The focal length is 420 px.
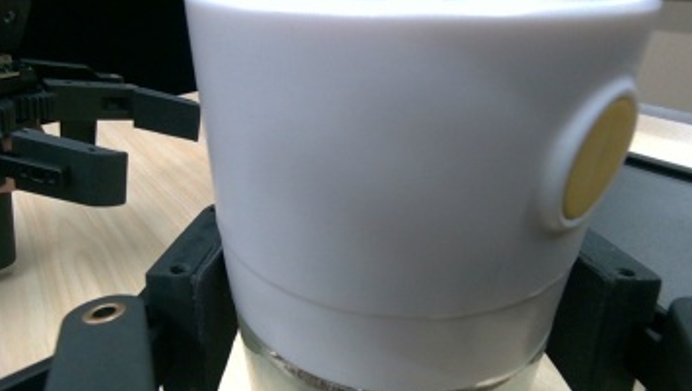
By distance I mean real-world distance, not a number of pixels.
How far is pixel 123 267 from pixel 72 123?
0.085 metres

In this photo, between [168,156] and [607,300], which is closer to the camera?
[607,300]

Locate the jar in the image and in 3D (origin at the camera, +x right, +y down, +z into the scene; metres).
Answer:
(395, 158), at (0.005, -0.004, 0.044)

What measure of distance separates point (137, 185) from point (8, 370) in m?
0.167

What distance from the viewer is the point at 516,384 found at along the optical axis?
7.1 centimetres

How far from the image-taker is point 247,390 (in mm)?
174

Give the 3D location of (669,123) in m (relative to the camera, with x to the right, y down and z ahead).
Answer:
(0.329, -0.073, 0.432)

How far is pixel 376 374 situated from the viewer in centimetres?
6.0

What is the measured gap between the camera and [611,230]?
0.264 meters

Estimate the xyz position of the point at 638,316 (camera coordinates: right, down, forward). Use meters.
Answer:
(0.048, 0.020, 0.069)

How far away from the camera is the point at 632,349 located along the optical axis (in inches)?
2.79

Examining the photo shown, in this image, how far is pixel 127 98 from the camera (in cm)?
23.3

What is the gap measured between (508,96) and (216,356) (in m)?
0.066

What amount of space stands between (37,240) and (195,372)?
257 millimetres

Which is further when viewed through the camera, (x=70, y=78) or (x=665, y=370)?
(x=70, y=78)

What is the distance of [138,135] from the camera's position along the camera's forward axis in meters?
0.412

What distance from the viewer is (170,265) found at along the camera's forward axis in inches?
2.81

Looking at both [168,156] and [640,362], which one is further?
[168,156]
